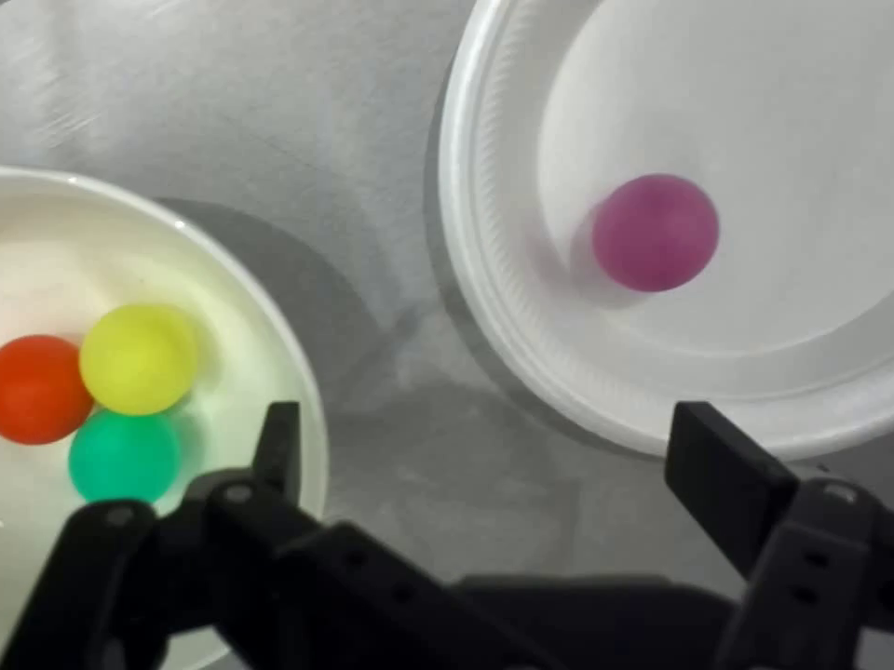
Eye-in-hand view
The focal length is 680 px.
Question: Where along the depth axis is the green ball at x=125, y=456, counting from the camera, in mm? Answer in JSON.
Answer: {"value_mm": 246}

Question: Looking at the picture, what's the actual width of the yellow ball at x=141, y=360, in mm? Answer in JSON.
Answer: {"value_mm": 42}

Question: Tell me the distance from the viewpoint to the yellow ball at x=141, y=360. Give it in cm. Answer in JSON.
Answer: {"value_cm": 23.8}

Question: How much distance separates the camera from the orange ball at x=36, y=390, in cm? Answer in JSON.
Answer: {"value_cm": 24.2}

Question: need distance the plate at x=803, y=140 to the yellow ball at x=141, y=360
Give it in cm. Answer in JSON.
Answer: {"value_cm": 24.7}

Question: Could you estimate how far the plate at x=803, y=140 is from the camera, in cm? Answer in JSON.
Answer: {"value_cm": 24.3}

